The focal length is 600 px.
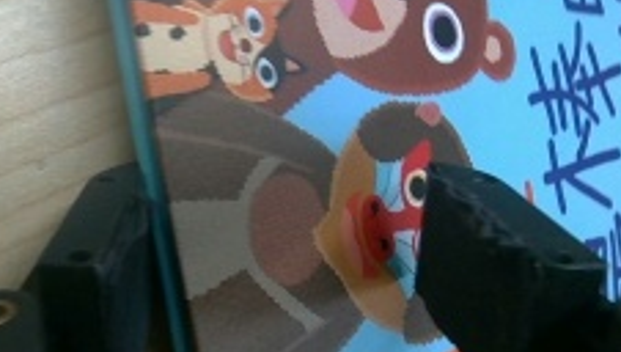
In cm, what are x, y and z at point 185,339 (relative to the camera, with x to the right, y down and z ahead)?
(-1.9, 2.5, 9.0)

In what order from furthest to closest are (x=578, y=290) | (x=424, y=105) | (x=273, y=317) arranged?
(x=424, y=105), (x=273, y=317), (x=578, y=290)

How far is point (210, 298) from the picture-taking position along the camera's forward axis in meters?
0.090

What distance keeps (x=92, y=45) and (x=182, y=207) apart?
0.123 feet

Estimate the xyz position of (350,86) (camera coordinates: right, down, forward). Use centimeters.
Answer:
(0.7, -1.6, 11.0)

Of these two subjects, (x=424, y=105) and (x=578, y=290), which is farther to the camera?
(x=424, y=105)

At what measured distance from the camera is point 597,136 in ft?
0.532

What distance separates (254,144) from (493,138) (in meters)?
0.061

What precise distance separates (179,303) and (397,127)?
0.053 metres

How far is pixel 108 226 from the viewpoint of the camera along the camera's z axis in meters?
0.075

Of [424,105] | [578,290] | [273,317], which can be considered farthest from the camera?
[424,105]

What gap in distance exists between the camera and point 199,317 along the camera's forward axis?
89 mm

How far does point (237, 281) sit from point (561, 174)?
92 millimetres

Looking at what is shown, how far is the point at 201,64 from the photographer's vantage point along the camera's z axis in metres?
0.094

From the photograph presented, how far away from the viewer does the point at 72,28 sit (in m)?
0.102

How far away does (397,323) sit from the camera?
0.109 metres

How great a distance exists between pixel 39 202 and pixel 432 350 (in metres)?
0.076

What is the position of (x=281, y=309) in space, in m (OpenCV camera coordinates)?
(-0.005, 0.022, 0.096)

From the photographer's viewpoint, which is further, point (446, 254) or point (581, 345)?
point (446, 254)

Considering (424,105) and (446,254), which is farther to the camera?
(424,105)

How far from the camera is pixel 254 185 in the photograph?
97mm

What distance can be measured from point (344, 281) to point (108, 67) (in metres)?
0.057

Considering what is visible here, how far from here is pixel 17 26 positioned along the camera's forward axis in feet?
0.318
